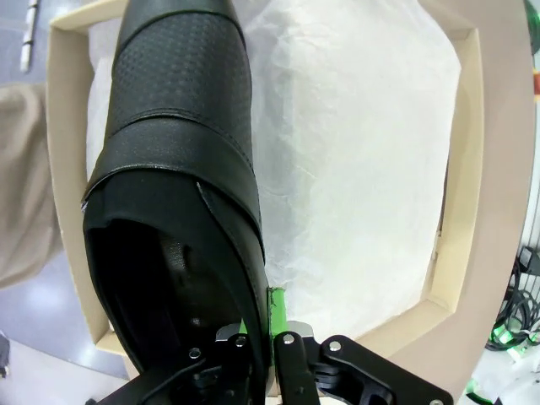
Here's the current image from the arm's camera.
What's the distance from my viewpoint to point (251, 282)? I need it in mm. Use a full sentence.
From the viewpoint of this photo, point (251, 282) is 92 mm away.
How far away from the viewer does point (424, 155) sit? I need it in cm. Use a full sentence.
Relative to the camera, point (424, 155) sits at a depth of 22.0 cm.
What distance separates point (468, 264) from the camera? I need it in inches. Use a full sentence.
The range from the camera to point (468, 264) is 13.6 in.
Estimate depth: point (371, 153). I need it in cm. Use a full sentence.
Point (371, 153) is at a depth of 20.1 cm.
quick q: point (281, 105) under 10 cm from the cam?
no
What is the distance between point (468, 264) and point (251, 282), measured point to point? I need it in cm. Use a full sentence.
Point (468, 264) and point (251, 282) are 37.3 cm apart.
